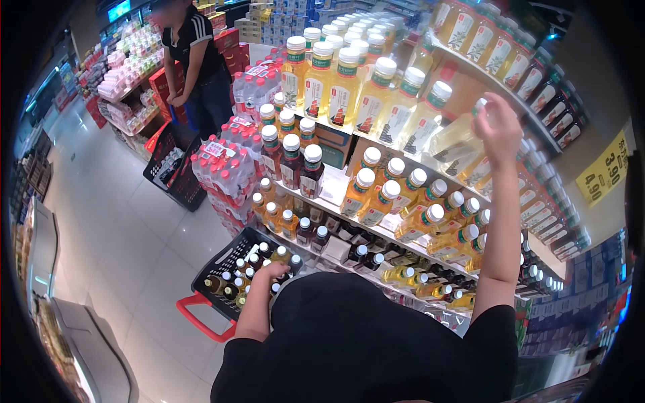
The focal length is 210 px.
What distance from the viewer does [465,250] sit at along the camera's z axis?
50.2 centimetres

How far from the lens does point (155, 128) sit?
5.144ft

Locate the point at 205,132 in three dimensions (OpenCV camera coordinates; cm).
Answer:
(-80.3, -47.2, 112.9)

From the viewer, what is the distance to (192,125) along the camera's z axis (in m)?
1.04

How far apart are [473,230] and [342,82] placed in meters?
0.48

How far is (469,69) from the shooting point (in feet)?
1.21

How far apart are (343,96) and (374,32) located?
0.874ft

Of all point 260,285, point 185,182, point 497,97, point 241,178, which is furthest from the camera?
point 185,182

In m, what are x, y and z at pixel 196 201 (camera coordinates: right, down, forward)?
(-1.003, -0.022, 1.361)

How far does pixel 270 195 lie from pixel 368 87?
63.7 cm

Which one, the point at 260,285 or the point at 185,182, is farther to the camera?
the point at 185,182

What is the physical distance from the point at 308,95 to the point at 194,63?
0.89 meters

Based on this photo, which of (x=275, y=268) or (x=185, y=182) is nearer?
(x=275, y=268)

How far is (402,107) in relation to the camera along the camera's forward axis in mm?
379

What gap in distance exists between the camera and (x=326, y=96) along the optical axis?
0.42 meters

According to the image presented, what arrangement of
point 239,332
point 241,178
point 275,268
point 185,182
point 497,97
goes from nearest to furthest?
point 497,97
point 239,332
point 275,268
point 241,178
point 185,182

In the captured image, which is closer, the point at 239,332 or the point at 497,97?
the point at 497,97

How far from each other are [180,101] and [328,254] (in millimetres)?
1233

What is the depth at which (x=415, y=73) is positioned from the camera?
32.1 cm

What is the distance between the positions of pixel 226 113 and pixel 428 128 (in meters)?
1.28

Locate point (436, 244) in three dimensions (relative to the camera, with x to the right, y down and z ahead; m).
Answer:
(0.358, 0.133, 0.605)

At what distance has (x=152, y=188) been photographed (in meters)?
1.29

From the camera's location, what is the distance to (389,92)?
0.38 m
